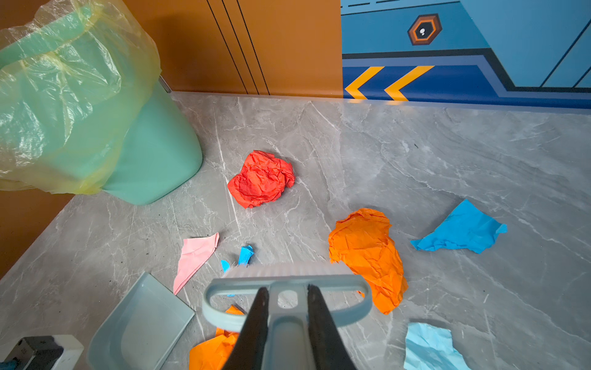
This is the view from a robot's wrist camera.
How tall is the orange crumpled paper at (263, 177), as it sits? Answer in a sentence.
It's 3.4 cm tall.

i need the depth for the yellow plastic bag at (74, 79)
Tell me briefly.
23.8 cm.

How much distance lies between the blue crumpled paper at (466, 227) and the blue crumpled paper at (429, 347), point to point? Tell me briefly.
Approximately 14.3 cm.

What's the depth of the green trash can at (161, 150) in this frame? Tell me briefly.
Looks like 37.1 cm.

